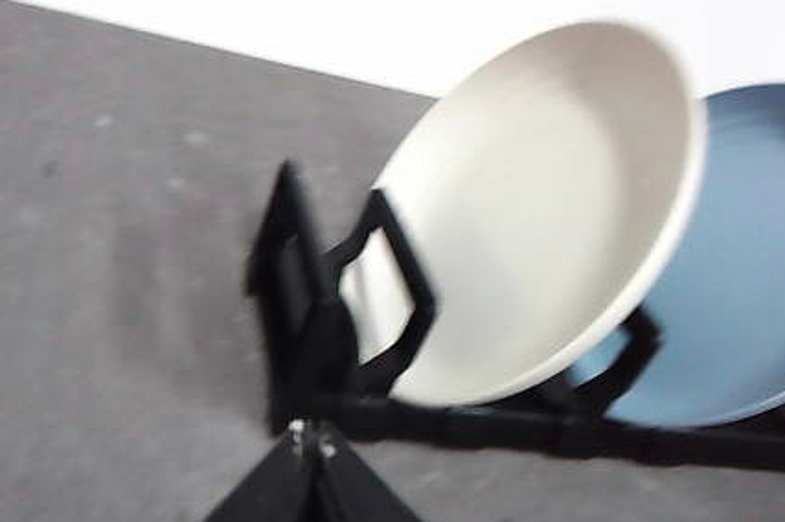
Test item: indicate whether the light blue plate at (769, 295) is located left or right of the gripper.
Confirmed: right.

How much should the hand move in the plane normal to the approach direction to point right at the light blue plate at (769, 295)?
It's 22.8 cm right and 8.1 cm down in the gripper's frame.

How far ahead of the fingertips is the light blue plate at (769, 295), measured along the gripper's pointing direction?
Around 27.4 cm to go.

